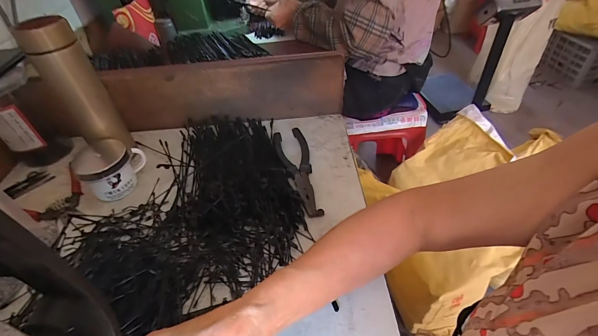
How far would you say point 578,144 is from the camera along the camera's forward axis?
21.3 centimetres

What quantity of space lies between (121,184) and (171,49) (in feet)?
1.49

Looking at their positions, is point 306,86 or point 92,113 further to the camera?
point 306,86

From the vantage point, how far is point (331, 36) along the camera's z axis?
0.78 m

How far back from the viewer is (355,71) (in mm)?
899

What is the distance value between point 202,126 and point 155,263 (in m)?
0.28

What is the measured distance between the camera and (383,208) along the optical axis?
0.31 metres

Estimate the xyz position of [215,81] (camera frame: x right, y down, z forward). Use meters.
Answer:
(-0.143, -0.148, 0.530)

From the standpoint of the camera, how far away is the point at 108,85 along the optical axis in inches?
20.68

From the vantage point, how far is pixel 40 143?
19.98 inches

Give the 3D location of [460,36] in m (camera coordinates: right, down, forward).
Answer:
(1.164, -0.948, 2.210)

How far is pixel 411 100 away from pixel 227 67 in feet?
2.24

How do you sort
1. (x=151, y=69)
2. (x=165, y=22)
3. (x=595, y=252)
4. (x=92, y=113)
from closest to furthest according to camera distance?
(x=595, y=252), (x=92, y=113), (x=151, y=69), (x=165, y=22)

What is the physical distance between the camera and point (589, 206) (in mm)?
188

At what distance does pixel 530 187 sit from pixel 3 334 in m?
0.31

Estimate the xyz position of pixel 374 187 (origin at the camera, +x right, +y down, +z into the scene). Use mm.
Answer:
(193, 49, 785)

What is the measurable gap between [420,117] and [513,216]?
2.706ft

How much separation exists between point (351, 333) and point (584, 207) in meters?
0.22

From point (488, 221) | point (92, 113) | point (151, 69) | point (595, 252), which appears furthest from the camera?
point (151, 69)

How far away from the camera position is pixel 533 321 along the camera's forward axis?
193mm

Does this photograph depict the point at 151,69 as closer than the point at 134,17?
Yes

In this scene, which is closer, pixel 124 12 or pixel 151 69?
pixel 151 69

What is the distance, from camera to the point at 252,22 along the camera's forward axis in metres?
0.96
